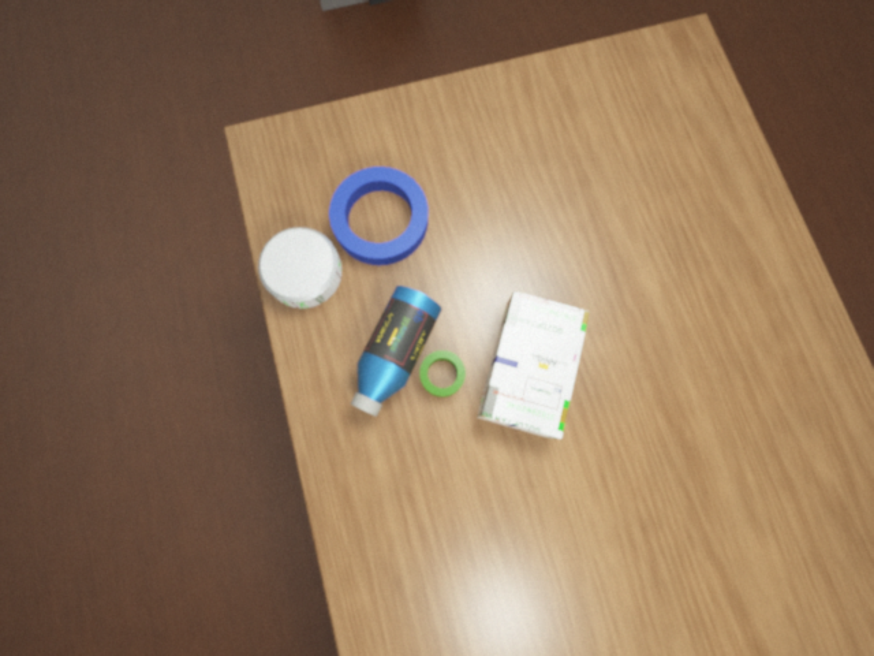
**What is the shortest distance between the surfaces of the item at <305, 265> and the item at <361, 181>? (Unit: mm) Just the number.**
9

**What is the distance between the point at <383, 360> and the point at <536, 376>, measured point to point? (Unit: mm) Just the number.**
153

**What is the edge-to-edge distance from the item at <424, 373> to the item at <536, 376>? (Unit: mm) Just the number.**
24

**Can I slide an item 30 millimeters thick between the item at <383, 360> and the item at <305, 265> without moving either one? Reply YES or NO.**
YES

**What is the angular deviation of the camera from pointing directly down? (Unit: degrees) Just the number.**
12

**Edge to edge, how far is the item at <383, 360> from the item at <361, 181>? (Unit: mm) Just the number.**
38

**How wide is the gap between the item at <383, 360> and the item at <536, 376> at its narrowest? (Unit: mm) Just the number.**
67

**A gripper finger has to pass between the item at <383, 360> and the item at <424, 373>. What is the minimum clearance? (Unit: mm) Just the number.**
6

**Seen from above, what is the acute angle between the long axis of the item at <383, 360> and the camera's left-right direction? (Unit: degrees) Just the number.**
65

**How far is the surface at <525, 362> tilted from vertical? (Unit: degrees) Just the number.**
90

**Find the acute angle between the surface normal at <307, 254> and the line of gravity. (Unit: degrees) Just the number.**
0

